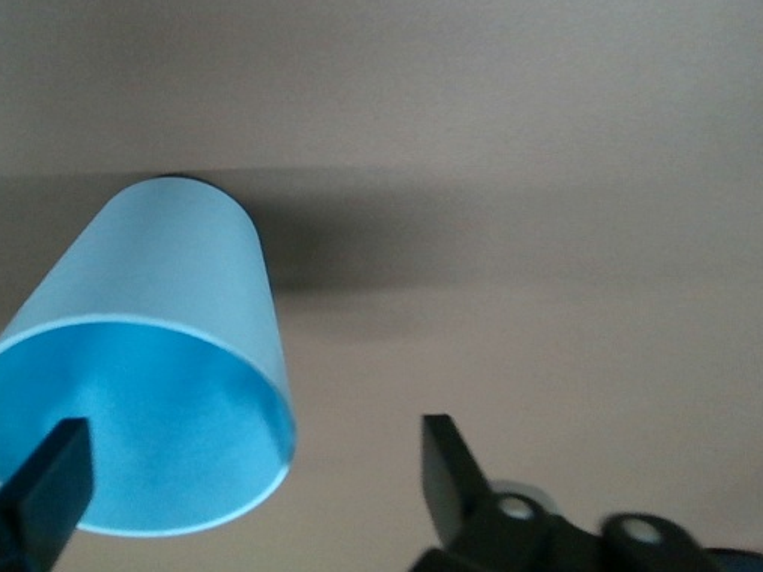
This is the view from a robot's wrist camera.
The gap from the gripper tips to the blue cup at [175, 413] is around 3.1 centimetres.
